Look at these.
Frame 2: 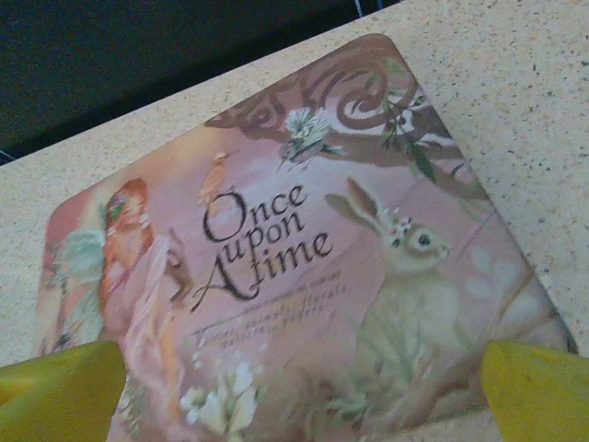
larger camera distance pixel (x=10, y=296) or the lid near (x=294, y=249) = pixel (x=10, y=296)
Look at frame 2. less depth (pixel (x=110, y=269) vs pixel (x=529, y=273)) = pixel (x=529, y=273)
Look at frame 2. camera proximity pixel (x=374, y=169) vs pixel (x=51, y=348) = pixel (x=374, y=169)
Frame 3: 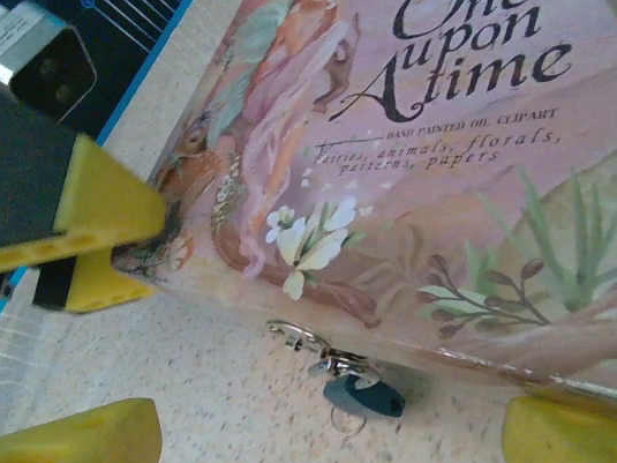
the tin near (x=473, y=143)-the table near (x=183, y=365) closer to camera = tin
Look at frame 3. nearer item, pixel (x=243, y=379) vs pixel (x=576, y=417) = pixel (x=576, y=417)
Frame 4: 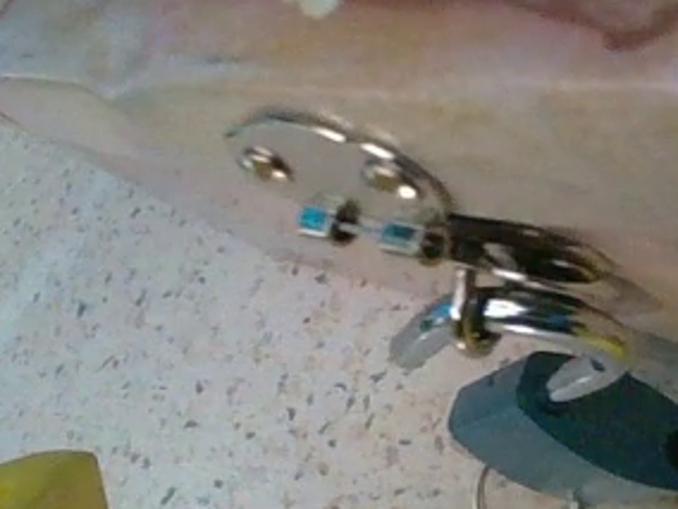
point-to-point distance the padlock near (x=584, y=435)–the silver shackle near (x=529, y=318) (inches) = 1
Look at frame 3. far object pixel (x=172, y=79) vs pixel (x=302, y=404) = pixel (x=172, y=79)
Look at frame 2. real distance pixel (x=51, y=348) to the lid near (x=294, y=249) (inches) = 6
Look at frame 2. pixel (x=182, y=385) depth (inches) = 6
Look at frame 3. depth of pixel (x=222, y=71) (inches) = 9
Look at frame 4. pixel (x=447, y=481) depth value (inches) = 6
